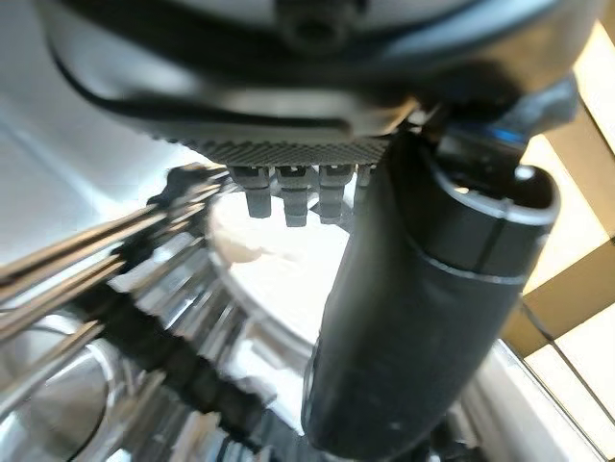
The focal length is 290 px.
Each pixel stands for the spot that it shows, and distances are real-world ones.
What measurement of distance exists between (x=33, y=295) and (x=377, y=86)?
0.115 m

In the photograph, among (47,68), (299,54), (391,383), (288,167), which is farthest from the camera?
(47,68)

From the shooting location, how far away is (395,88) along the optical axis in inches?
1.83

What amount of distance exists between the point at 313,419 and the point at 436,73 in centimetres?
8.2

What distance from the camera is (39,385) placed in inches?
3.53

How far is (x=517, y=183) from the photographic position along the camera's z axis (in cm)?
4.9

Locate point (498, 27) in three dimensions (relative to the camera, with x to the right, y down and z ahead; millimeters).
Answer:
(24, -29, 40)

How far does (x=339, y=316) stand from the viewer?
0.212ft

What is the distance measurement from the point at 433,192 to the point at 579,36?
0.110ft

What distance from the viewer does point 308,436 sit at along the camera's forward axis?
83 mm

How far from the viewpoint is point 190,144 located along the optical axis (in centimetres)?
6.6

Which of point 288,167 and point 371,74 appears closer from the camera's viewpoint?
point 371,74

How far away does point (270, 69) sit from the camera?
0.141 feet

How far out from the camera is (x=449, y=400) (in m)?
0.063

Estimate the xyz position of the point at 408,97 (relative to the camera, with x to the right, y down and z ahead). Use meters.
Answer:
(0.015, -0.024, 0.048)

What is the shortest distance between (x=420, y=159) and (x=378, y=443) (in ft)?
0.223

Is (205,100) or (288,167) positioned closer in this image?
(205,100)

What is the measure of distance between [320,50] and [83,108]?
0.395m

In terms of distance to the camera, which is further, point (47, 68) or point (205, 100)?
point (47, 68)

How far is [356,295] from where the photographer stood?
0.060 meters

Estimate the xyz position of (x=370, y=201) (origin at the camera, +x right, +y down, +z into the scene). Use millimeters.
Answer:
(10, -8, 57)

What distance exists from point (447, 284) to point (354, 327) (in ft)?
0.071

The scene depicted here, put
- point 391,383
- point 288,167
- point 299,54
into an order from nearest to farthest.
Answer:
1. point 299,54
2. point 391,383
3. point 288,167
